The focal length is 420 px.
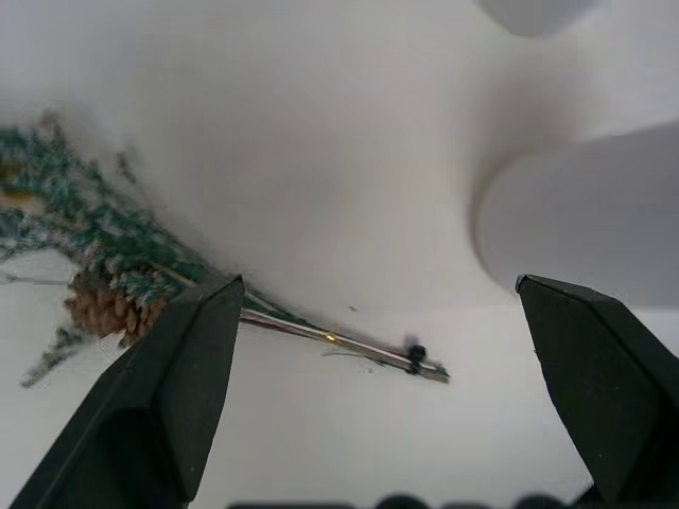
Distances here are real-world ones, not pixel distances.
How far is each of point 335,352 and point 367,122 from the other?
0.123 meters

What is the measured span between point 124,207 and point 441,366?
0.585ft

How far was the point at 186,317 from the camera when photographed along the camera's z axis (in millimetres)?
73

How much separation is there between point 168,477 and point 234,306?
0.040m

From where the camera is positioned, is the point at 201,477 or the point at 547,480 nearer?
the point at 201,477

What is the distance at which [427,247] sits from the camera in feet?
0.750

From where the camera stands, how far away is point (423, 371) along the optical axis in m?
0.224

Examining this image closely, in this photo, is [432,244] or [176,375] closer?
[176,375]

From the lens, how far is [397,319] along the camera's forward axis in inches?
8.83

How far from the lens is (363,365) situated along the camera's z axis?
0.220 m

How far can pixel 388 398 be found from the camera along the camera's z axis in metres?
0.223

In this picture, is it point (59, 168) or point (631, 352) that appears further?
point (59, 168)

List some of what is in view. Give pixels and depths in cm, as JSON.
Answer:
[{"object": "small pine cone", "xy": [107, 308], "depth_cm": 17.3}]

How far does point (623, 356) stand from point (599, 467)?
0.022 m

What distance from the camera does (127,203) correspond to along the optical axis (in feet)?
0.623

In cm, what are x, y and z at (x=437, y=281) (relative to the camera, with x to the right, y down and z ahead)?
(5.4, 1.4, 22.9)

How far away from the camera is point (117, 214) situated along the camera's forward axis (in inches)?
7.13

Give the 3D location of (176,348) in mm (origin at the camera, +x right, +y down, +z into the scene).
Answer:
(-26, 15, 66)
